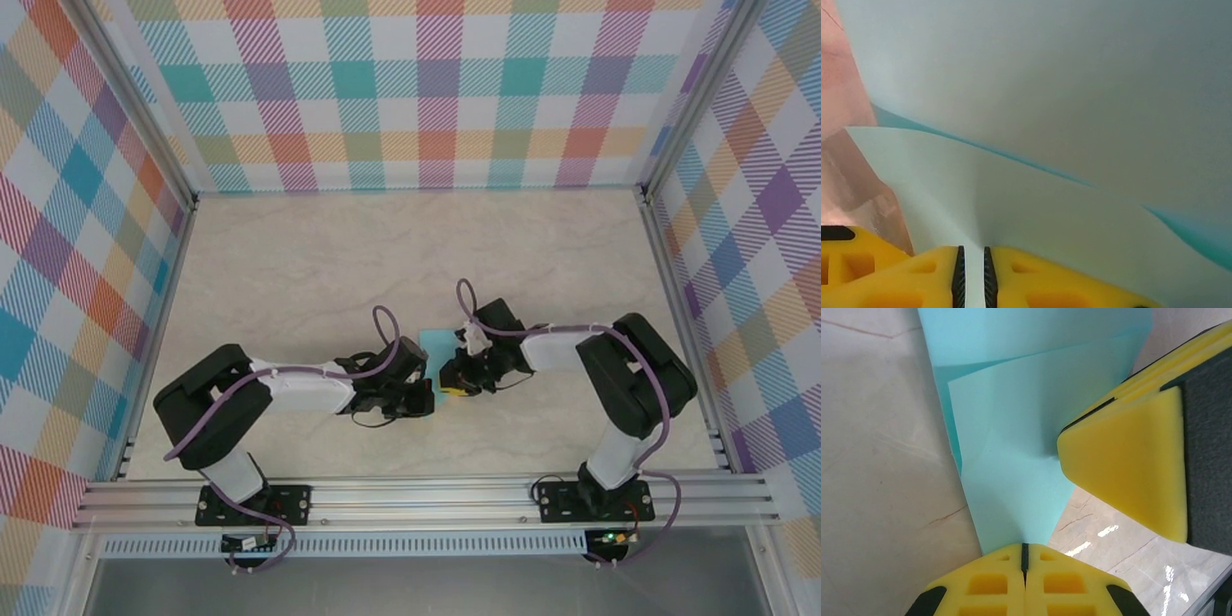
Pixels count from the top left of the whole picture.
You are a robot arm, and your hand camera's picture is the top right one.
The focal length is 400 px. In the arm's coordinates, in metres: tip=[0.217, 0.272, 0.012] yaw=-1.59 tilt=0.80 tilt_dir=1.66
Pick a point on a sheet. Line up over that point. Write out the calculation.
Sheet: at (1104, 24)
Spot straight below the gripper: (992, 252)
Offset right in the picture: about 0.020 m
Offset up in the picture: about 0.061 m
Picture right, in the arm's axes = (cos(yaw), sin(yaw)) = (cos(-1.59), sin(-1.59)) = (-0.019, -1.000)
Picture up, in the arm's axes = (-sin(yaw), cos(yaw)) = (1.000, -0.019)
Move = offset right * picture right + offset up * picture up = 0.020 * (-0.019, -1.000) + 0.061 * (1.000, -0.019) = (0.061, -0.021) m
Target = tip + move = (0.217, 0.272) + (0.061, -0.021) = (0.278, 0.251) m
Distance to move = sqrt(0.061^2 + (-0.021)^2) = 0.065 m
Already lined up (within 0.02 m)? 0.065 >= 0.02, so no
